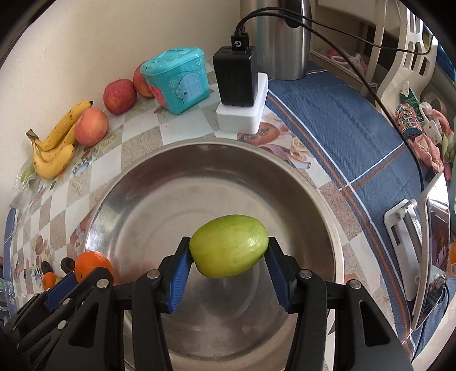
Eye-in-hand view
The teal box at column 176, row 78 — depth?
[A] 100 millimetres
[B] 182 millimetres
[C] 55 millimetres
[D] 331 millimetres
B
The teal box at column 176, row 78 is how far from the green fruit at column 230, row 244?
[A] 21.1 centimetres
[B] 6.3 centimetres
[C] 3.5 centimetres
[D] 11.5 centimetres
A
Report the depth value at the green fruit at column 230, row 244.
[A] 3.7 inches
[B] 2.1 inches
A
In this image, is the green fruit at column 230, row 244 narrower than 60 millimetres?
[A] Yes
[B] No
A
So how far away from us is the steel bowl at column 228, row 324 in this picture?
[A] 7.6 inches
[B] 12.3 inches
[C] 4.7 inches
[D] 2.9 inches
C
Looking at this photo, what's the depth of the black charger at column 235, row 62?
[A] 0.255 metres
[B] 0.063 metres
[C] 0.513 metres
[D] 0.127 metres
D
